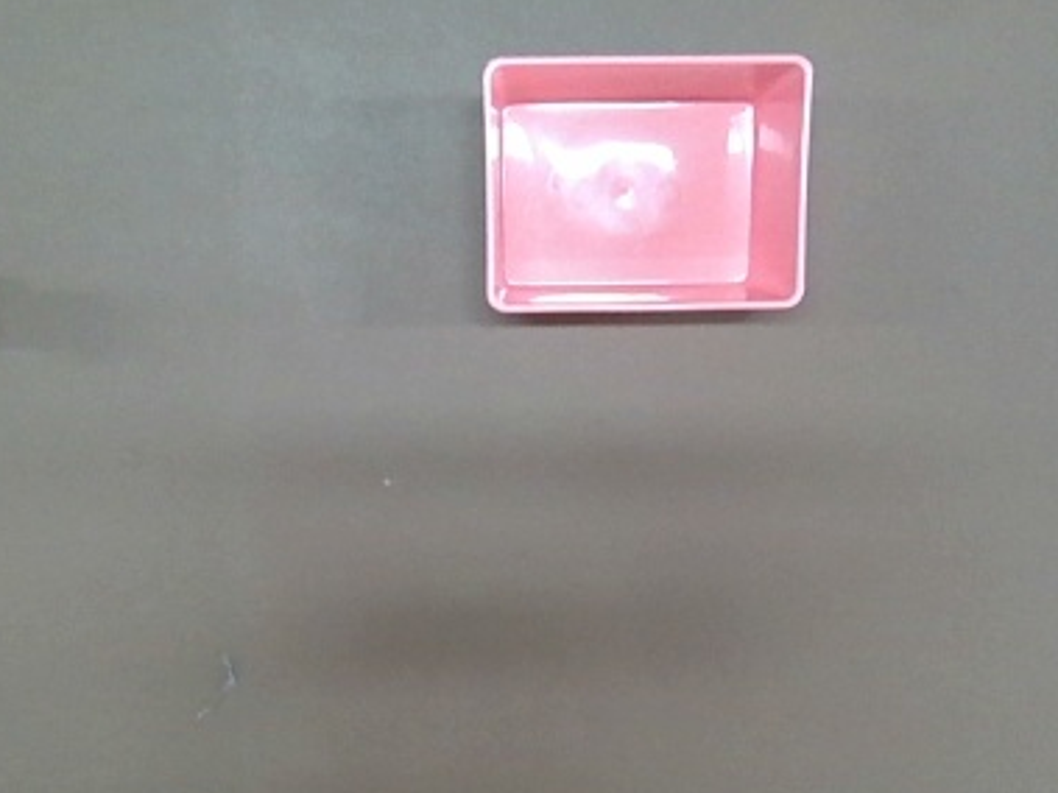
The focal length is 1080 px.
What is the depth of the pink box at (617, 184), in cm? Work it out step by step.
Real size ≈ 15.1 cm
Edge pixels: (487, 184), (805, 184)
Size in pixels = 805 − 487 = 318 px
Distance = focal length × real size ÷ size in pixels = 1080 × 15.1 ÷ 318 = 51.3 cm
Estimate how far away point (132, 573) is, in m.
0.585
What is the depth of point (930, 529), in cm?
59.2
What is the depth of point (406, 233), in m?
0.551
